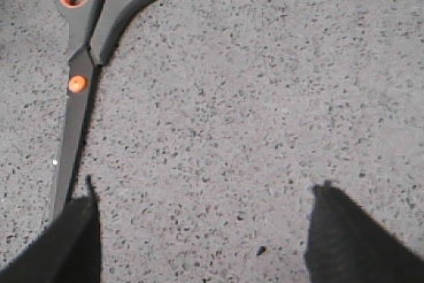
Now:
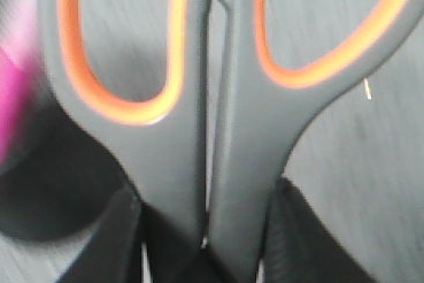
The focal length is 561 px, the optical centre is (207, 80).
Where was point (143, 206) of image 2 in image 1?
on the gripper
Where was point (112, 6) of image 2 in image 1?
out of view
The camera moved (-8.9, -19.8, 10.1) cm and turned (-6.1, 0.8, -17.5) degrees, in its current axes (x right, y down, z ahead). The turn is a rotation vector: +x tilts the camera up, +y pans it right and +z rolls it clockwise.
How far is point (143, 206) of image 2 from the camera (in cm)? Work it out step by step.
In image 1: it moves with the camera, so can't triangulate
Depth ~ 10.7 cm
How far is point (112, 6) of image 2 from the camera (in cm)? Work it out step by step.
In image 1: out of view, so can't triangulate
Depth ~ 34.9 cm
